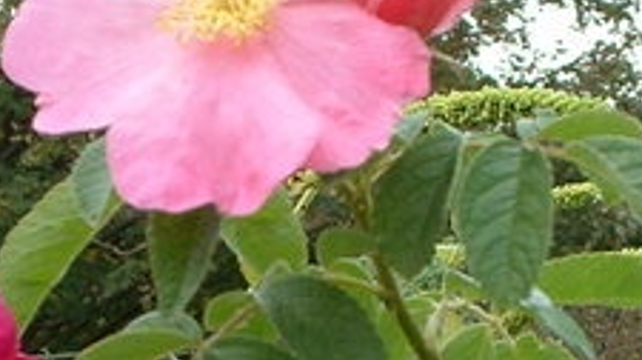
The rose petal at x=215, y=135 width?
3.8 cm
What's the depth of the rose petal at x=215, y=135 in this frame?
61.3 cm
